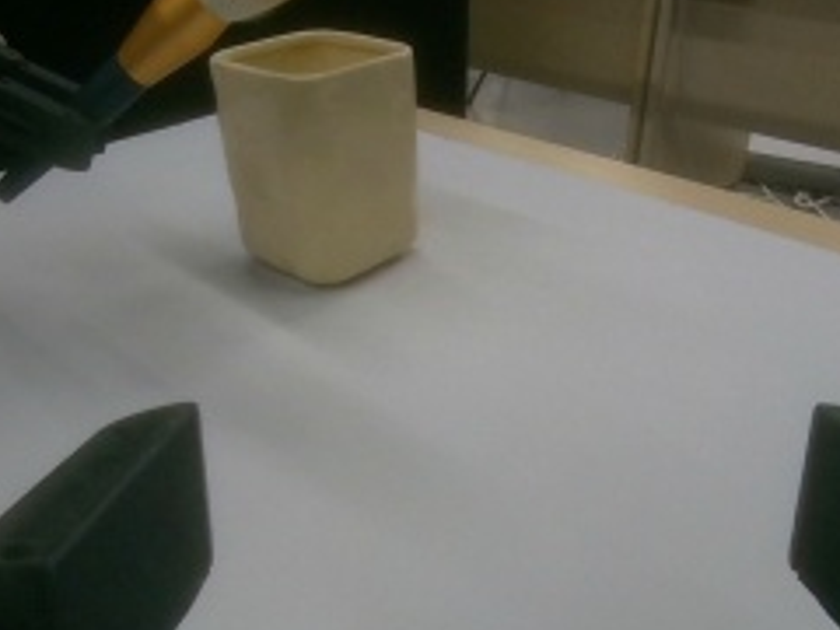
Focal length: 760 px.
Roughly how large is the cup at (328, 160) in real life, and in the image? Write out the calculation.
Actual size ≈ 13.9 cm
Endpoints: (305, 31), (350, 279)
Size in pixels = √((350 − 305)² + (279 − 31)²) = 252 px
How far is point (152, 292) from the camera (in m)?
0.41
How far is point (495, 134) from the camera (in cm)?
67.2
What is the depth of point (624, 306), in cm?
39.0
